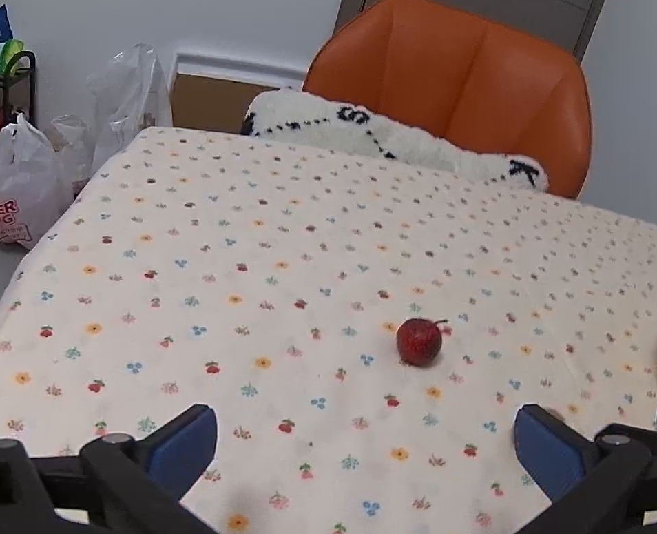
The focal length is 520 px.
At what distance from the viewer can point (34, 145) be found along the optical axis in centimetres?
119.7

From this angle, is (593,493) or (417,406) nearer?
(593,493)

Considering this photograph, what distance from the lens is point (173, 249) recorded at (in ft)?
1.020

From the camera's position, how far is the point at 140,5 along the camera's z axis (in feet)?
4.693

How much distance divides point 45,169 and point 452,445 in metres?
1.386

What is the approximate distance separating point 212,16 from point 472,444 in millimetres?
1605

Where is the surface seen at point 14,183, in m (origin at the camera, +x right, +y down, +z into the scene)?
(-0.853, -0.231, 1.188)

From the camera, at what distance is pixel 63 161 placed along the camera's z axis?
1362 mm

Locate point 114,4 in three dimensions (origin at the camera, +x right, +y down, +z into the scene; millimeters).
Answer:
(-710, -856, 1415)

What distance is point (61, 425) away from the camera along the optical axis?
19.0 cm

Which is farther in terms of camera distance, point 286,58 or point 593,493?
point 286,58

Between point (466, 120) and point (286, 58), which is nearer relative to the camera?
point (466, 120)

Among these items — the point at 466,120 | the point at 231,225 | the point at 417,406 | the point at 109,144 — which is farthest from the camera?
the point at 109,144

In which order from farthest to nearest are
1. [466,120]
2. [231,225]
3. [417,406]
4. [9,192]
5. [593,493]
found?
[9,192]
[466,120]
[231,225]
[417,406]
[593,493]

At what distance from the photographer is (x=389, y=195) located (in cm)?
44.3

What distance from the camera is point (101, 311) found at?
252mm

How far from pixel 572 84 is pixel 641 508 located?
81.3cm

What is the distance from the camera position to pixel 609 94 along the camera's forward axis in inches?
57.18

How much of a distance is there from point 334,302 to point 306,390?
0.074 metres

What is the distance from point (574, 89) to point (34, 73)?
1.647m

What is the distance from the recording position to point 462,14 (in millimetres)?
819

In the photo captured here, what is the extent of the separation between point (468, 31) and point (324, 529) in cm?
84.0

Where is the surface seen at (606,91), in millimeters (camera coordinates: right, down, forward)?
(920, -605, 1472)
